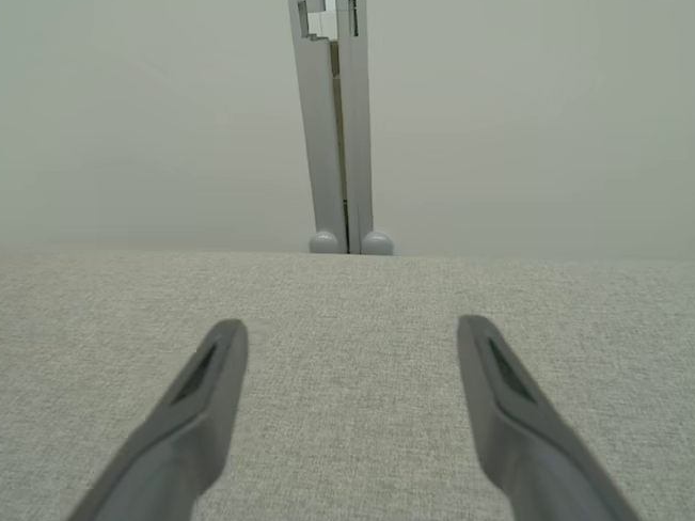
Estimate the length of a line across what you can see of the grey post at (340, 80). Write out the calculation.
True size ≈ 7.8 cm
Edges: (298, 85), (368, 78)
Apparent size = √((368 − 298)² + (85 − 78)²) = 70 px
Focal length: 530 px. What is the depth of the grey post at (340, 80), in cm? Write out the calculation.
Depth = focal length × true size / apparent size = 530 × 7.8 / 70 = 59.1 cm
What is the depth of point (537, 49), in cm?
51.3
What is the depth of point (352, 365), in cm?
25.2
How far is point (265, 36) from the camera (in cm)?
56.1
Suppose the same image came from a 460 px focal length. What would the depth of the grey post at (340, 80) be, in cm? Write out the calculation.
Depth = focal length × true size / apparent size = 460 × 7.8 / 70 = 51.3 cm
